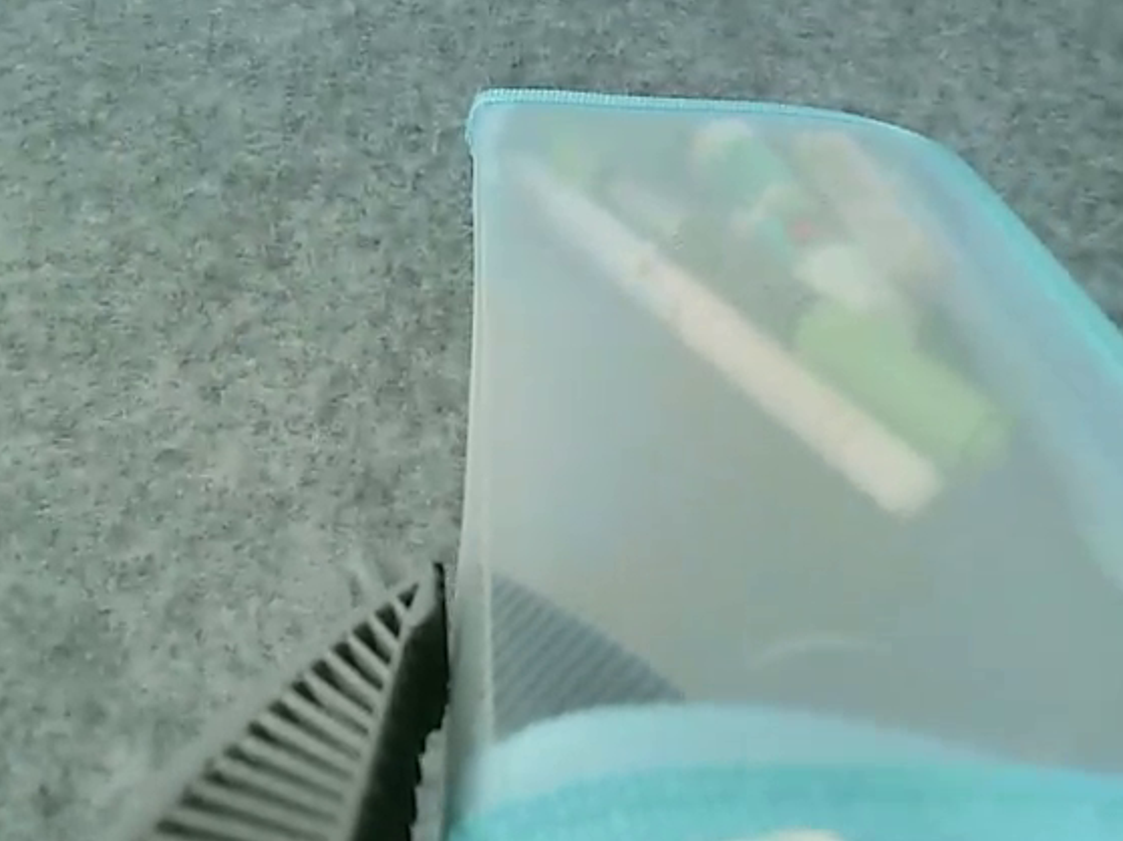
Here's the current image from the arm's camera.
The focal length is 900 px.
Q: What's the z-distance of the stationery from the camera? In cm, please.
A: 18.3
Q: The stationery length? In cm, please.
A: 10.9
